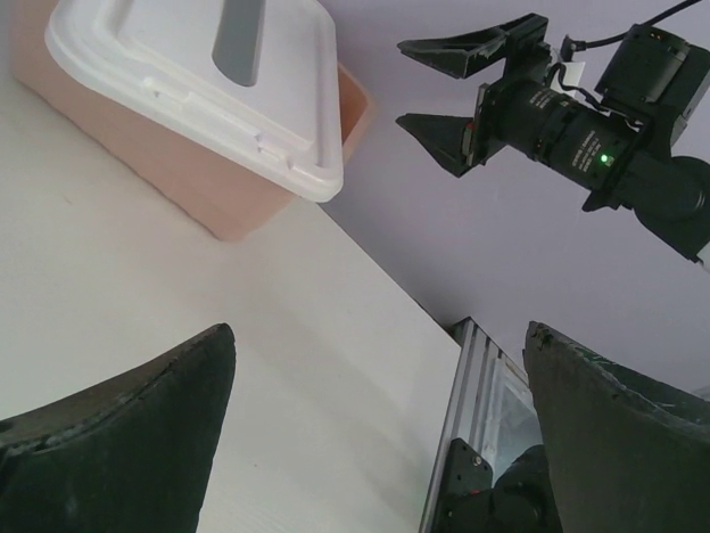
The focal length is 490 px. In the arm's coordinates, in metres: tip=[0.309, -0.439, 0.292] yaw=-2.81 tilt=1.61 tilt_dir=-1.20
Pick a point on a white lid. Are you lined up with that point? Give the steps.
White lid: at (134, 46)
Going straight down, the gripper lands at: (86, 530)
Error right in the picture ≈ -0.114 m, ignoring height (the point only appears right of the landing spot because of the viewpoint)
Error up in the picture ≈ 0.224 m
Picture right, in the arm's axes = (cos(yaw), sin(yaw)) = (cos(-2.81), sin(-2.81)) = (-0.946, -0.326)
Picture up, in the arm's axes = (-sin(yaw), cos(yaw)) = (0.326, -0.946)
Move = error right × picture right + error up × picture up = -0.114 × (-0.946, -0.326) + 0.224 × (0.326, -0.946) = (0.181, -0.175) m
Target = tip + move = (0.309, -0.439) + (0.181, -0.175) = (0.490, -0.614) m
Distance to move = √(0.181² + (-0.175)²) = 0.252 m
Lined up (within 0.02 m)? 0.252 ≥ 0.02, so no
